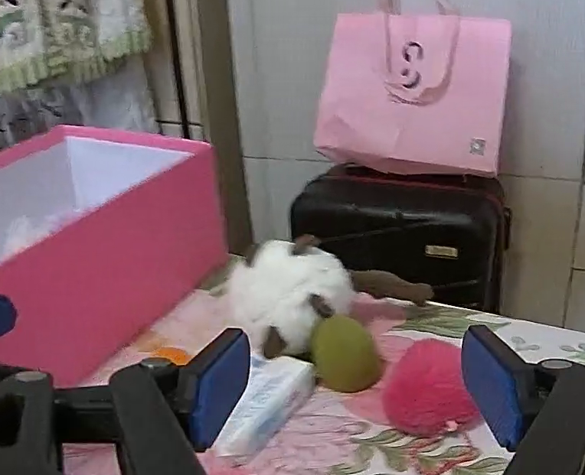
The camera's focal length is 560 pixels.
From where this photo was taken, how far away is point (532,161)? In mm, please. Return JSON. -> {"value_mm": 972}
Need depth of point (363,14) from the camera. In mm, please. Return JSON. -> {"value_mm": 933}
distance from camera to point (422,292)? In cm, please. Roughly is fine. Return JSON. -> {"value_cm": 40}
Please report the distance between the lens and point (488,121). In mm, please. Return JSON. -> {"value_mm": 833}
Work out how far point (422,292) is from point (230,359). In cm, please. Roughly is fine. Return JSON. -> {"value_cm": 30}
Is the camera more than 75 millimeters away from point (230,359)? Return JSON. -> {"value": true}
